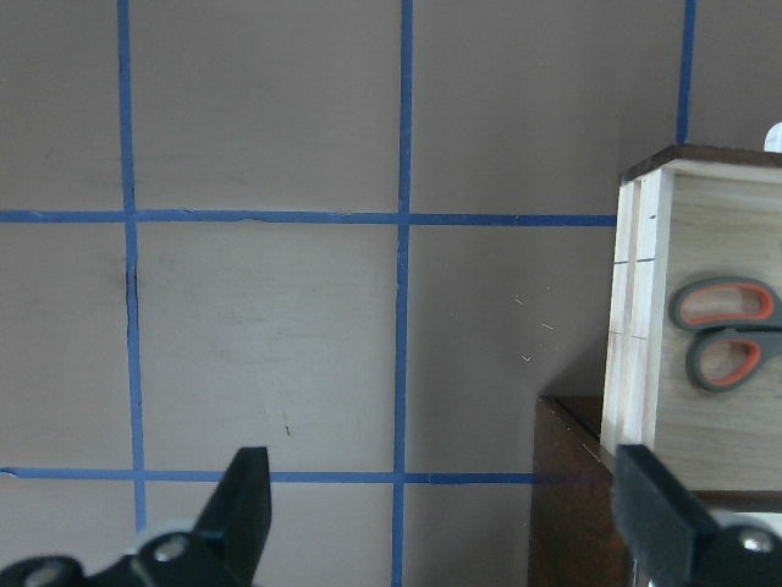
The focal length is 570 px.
- Estimate the straight-line distance from the gripper tips to the handle at (x=721, y=302). Measure in cm.
- about 32.2 cm
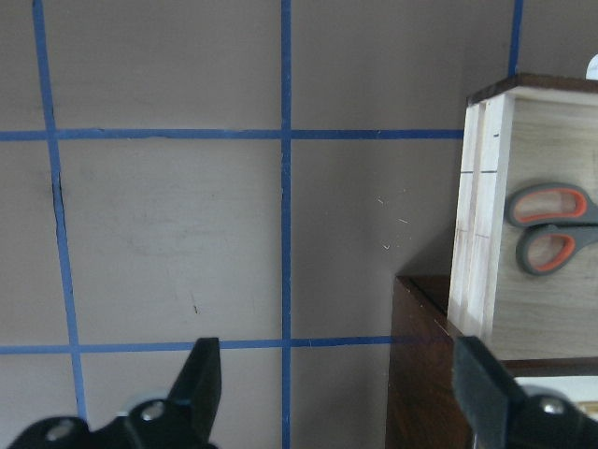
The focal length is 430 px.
- Estimate the straight-line distance from the gripper tips to the handle at (x=547, y=247). Measure in cm.
- about 29.9 cm
